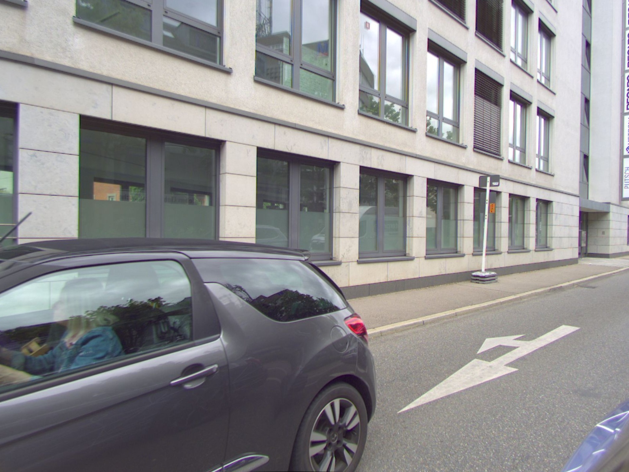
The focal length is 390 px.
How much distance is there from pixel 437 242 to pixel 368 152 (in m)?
3.86

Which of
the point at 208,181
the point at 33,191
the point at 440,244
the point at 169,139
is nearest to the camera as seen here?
the point at 33,191

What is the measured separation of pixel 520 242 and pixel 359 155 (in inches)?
389

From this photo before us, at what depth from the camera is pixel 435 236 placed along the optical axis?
35.9ft

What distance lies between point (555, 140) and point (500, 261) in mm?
7437

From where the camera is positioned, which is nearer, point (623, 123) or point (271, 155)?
point (271, 155)

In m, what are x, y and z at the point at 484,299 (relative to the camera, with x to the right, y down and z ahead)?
(3.69, 1.33, 8.71)

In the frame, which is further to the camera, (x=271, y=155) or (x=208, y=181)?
(x=271, y=155)

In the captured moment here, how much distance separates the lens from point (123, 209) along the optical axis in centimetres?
534

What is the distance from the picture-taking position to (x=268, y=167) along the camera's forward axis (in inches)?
401

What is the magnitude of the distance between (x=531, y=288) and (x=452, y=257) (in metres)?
2.05

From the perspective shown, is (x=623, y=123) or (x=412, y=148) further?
(x=623, y=123)

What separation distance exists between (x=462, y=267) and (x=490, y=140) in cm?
445

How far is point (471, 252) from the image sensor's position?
39.5 ft

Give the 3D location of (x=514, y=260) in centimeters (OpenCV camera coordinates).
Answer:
(706, 84, 1422)

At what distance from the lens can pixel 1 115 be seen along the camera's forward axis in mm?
4335

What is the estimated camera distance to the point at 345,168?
812 centimetres

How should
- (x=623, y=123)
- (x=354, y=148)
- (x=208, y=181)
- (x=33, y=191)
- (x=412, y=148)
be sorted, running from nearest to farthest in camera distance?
(x=33, y=191) < (x=208, y=181) < (x=354, y=148) < (x=412, y=148) < (x=623, y=123)

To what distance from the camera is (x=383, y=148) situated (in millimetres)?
8963

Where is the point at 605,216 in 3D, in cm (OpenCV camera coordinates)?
(1793, -115, 2501)

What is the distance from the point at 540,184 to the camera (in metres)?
15.9

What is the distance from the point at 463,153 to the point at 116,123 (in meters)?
9.59

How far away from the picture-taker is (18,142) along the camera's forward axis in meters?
4.38
